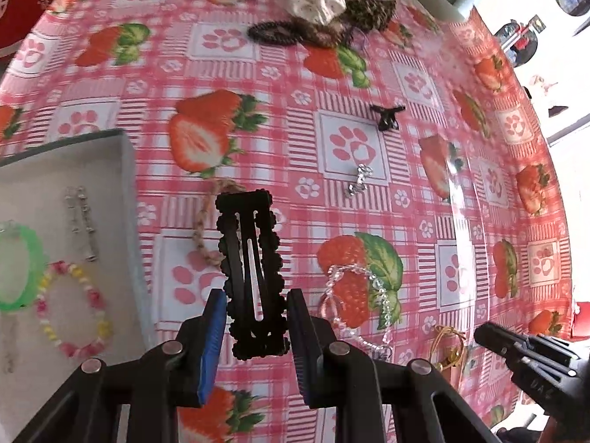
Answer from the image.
[request] If the silver hair clip at pixel <364, 172> and the black hair clip at pixel <259, 338> traded places, would the silver hair clip at pixel <364, 172> end up to the right or left of the black hair clip at pixel <259, 338>?
[reply] left
[request] Comparing closeness to the camera, which of these claims is accurate: the silver hair clip at pixel <364, 172> is nearer or the black hair clip at pixel <259, 338> is nearer?
[reply] the black hair clip is nearer
[request] To swap the places of the silver hair clip at pixel <364, 172> and the black hair clip at pixel <259, 338>, which way in the image must the black hair clip at pixel <259, 338> move, left or right?
[reply] right
[request] With only the camera's flash as light, would the black hair clip at pixel <259, 338> receive less flash light than the silver hair clip at pixel <364, 172>?
[reply] no
[request] If a gradient fades the image to black at its top edge, which of the silver hair clip at pixel <364, 172> or the black hair clip at pixel <259, 338> would be dimmed more?
[reply] the silver hair clip
